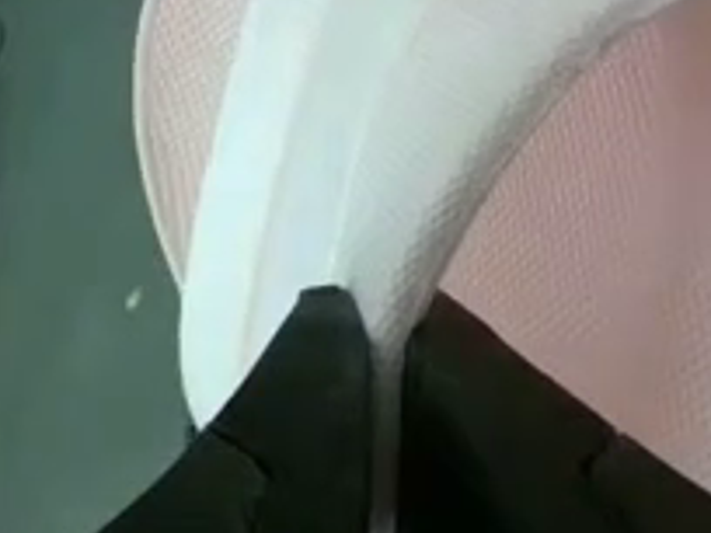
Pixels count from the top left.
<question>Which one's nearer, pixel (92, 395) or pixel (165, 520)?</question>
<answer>pixel (165, 520)</answer>
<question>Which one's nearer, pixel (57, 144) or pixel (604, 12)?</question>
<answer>pixel (604, 12)</answer>
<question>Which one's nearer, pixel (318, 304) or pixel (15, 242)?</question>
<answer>pixel (318, 304)</answer>
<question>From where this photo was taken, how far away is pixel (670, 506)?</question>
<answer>6.8 cm</answer>
